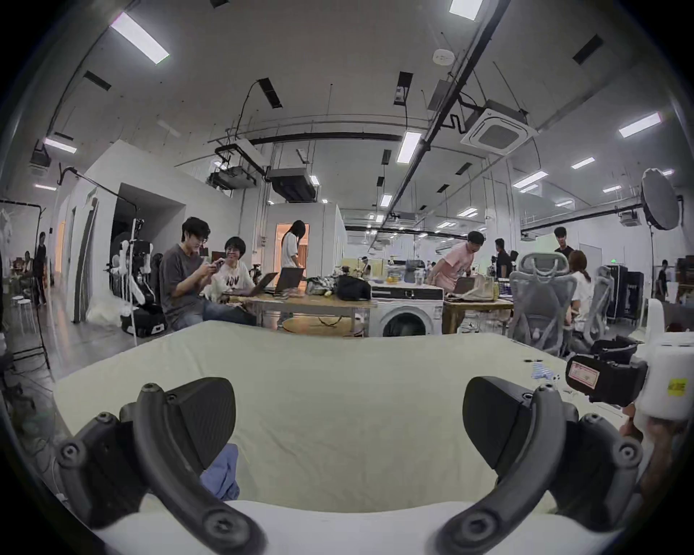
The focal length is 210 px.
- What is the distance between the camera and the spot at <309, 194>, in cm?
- approximately 591.4 centimeters
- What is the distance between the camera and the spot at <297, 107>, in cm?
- approximately 402.9 centimeters
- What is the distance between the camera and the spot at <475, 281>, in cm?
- approximately 166.6 centimeters
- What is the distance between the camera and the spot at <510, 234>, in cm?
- approximately 526.0 centimeters
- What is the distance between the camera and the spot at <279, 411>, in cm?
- approximately 45.2 centimeters
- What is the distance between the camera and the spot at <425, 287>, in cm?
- approximately 153.0 centimeters
